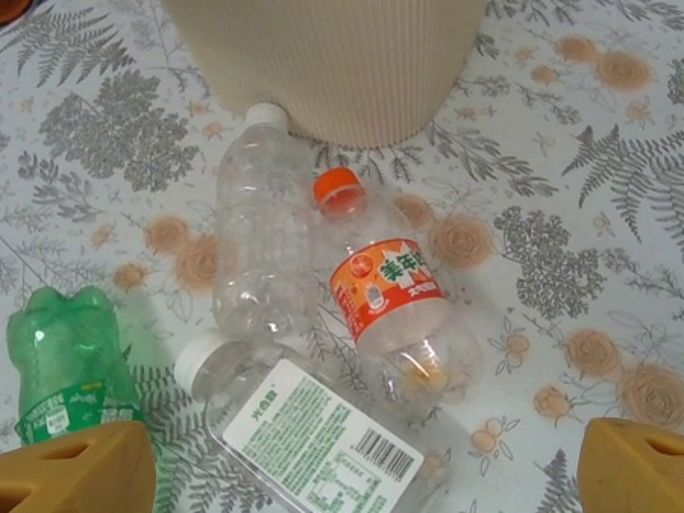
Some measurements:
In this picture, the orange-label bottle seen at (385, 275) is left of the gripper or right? Right.
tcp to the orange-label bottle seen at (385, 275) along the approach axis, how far 21.1 centimeters.
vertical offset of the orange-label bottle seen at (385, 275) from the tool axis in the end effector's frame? Down: 9.2 centimeters.
